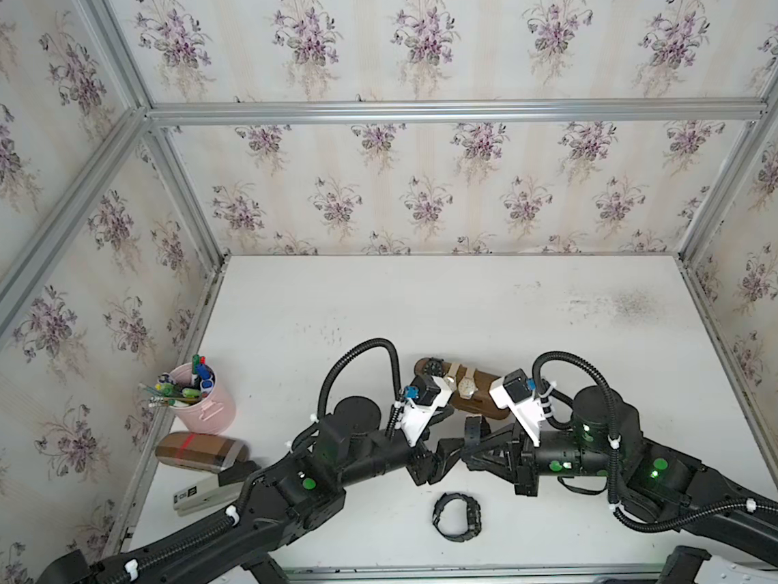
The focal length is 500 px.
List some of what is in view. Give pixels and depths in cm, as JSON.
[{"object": "black round bracelet watch", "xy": [473, 526], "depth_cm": 78.3}, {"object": "pink pen cup", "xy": [192, 390], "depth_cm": 84.1}, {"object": "brown plaid case", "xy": [198, 451], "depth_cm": 86.6}]
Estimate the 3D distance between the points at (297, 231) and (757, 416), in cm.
107.4
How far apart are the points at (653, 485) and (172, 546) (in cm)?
49.6
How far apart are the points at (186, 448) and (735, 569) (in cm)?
84.8
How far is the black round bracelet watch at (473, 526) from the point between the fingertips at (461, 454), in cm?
18.4
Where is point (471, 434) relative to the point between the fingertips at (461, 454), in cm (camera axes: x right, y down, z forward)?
1.4, -2.9, -0.5
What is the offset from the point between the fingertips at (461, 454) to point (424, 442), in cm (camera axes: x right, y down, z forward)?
-5.1, -1.7, -0.3
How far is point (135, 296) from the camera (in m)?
0.95
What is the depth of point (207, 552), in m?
0.48
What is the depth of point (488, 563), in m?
0.79
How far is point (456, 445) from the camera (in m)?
0.67
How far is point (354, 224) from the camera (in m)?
1.19
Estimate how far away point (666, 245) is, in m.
1.26
